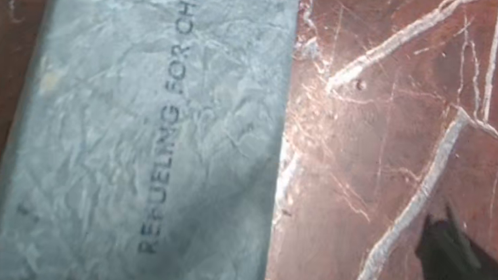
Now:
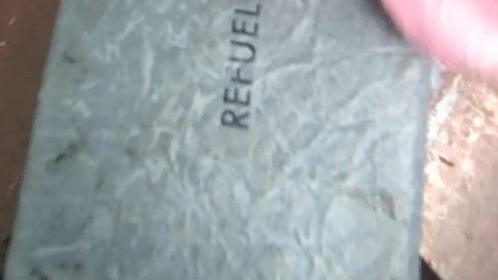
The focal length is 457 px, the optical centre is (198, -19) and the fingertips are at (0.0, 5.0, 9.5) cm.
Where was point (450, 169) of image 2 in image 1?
[290, 219]
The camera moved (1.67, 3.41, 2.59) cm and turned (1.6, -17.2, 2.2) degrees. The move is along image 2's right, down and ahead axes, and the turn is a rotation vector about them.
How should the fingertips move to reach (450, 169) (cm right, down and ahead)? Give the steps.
Same point in image 1: (290, 219)
Lens distortion: small, but non-square pixels can throw off triangulation
Depth ~ 10.6 cm
Right of the camera ~ 5.8 cm
Down from the camera ~ 4.1 cm
Offset = (right, down, depth) - fingertips = (5.8, 4.1, 10.6) - (0.0, 5.0, 9.5) = (5.8, -0.9, 1.1) cm
Between the fingers? no
